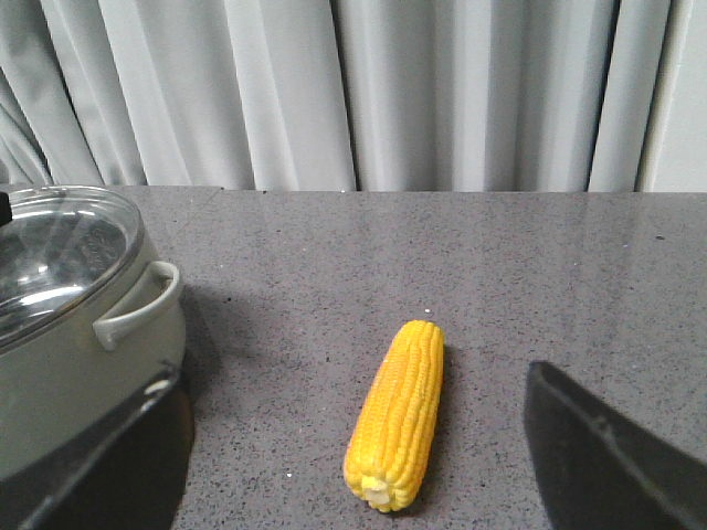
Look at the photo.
Looking at the picture, what's the actual width of the corn at 391,441?
A) 5.0 cm
B) 2.8 cm
Answer: A) 5.0 cm
